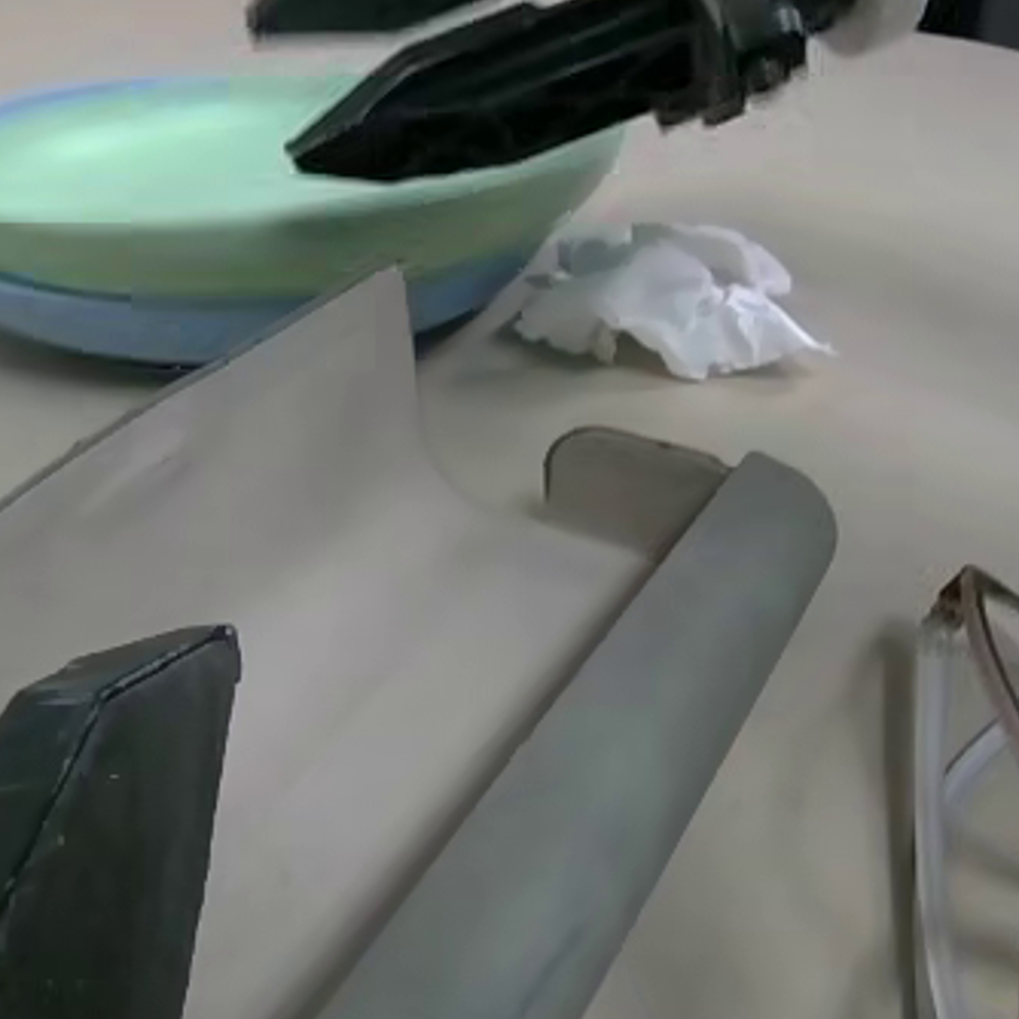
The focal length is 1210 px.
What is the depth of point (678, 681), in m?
0.16
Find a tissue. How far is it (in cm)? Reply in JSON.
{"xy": [681, 288], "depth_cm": 30.0}
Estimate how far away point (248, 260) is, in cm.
25.7
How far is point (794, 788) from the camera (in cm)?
19.1
